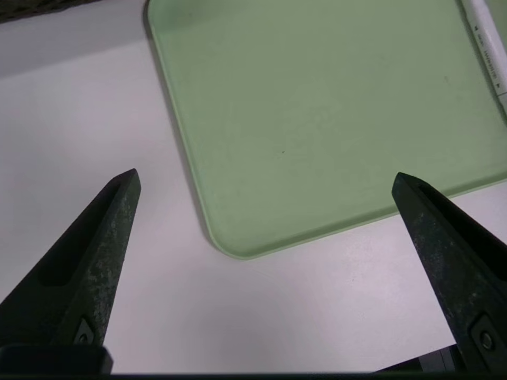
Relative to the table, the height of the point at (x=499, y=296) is 25.4 centimeters.
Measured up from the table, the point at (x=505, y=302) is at 25.5 centimeters.
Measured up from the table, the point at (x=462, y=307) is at 24.1 centimeters.
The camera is 32.2 centimeters above the table.
